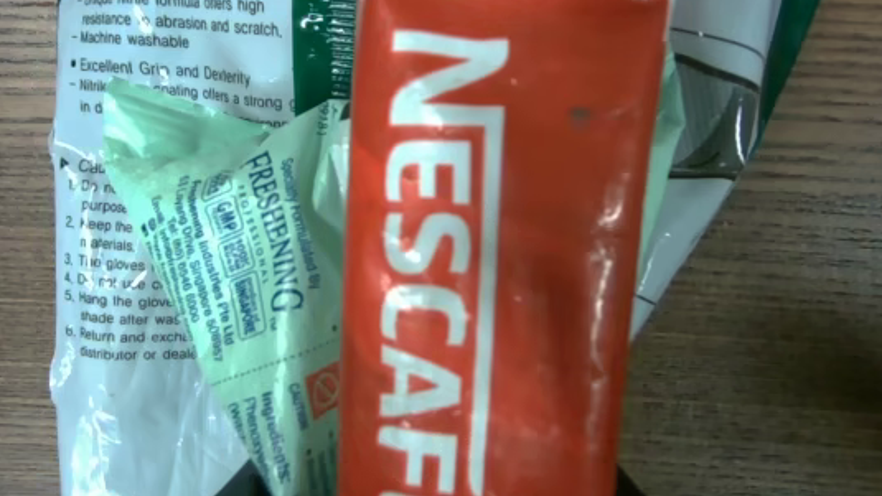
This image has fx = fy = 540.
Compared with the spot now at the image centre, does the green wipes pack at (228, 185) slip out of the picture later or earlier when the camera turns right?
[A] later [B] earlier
B
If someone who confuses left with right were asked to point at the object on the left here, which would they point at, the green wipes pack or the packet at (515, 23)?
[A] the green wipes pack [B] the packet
B
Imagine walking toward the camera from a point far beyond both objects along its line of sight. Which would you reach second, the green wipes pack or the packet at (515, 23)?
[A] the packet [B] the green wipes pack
A
